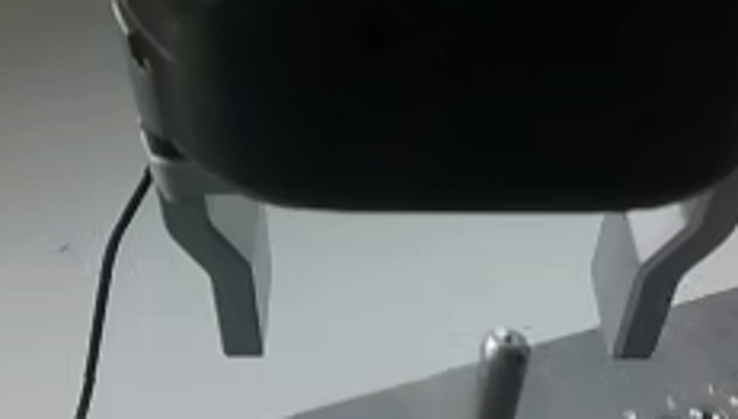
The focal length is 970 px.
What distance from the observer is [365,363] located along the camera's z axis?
1053 millimetres

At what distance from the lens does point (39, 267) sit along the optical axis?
1174mm

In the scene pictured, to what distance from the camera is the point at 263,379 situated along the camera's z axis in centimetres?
102.9

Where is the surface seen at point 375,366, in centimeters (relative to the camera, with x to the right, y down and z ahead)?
(0.7, 17.1, 105.1)

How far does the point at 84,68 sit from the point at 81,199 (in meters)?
0.315

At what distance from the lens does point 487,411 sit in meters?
0.233

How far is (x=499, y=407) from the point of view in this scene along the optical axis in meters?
0.231

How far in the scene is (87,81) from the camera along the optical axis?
4.865ft

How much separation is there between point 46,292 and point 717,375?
89.1 cm

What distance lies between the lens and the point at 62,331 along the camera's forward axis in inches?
43.09

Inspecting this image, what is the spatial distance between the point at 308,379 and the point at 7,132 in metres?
0.629

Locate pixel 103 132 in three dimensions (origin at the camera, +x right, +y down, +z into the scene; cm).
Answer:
(-37.5, -10.8, 138.6)

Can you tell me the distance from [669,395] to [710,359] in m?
0.031

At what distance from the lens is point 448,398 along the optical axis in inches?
16.07

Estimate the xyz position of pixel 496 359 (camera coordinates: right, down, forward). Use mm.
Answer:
(30, 35, 223)

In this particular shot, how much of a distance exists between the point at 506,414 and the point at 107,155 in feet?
3.902

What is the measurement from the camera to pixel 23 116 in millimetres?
1410
